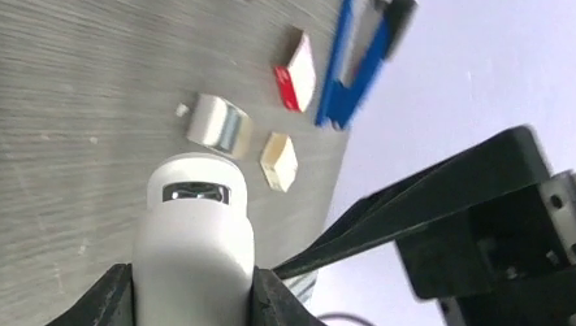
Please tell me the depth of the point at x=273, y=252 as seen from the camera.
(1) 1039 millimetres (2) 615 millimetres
(2) 615 millimetres

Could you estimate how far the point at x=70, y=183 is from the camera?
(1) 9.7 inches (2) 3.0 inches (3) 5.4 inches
(1) 9.7 inches

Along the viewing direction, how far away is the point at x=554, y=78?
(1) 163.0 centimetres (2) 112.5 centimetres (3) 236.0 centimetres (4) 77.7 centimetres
(4) 77.7 centimetres

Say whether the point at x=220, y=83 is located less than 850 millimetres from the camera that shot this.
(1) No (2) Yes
(2) Yes

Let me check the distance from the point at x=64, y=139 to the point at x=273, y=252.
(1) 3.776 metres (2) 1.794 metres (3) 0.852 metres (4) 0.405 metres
(4) 0.405 metres

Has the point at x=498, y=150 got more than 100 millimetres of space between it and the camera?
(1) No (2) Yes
(2) Yes

